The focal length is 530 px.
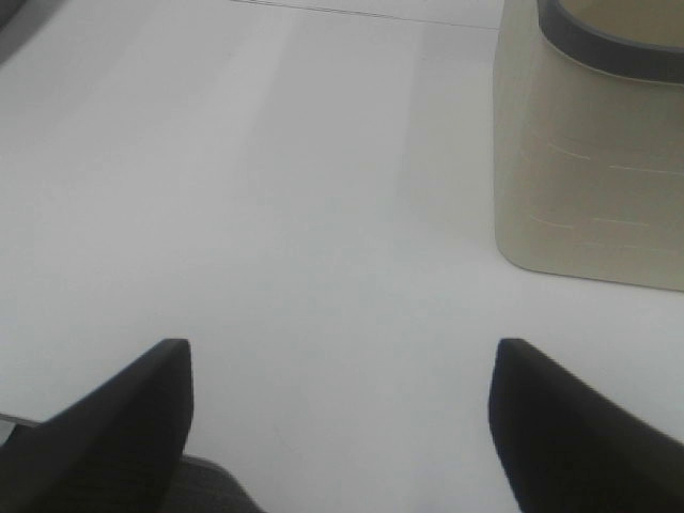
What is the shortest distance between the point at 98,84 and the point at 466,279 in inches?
17.20

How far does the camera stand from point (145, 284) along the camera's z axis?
1.366ft

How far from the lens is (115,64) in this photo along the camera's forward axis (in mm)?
601

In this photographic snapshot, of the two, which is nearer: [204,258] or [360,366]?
[360,366]

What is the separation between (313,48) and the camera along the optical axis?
2.058ft

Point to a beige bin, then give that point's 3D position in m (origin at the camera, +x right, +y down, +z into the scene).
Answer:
[581, 182], at (0.151, -0.035, 0.340)

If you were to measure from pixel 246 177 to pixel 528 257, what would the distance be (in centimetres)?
25.4

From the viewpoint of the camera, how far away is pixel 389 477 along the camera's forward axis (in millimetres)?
329

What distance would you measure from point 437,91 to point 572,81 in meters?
0.30

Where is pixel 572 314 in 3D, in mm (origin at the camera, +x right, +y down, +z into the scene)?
(172, 57, 402)

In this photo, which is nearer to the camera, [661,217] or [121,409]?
[121,409]

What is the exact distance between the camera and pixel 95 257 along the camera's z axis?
43.3 centimetres

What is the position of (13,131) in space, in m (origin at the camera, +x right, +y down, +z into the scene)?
(-0.321, -0.103, 0.526)

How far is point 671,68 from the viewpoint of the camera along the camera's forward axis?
0.853ft

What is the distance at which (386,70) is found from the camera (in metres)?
0.60

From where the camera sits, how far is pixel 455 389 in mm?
364

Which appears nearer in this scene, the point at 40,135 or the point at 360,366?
the point at 360,366

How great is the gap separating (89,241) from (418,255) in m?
0.27
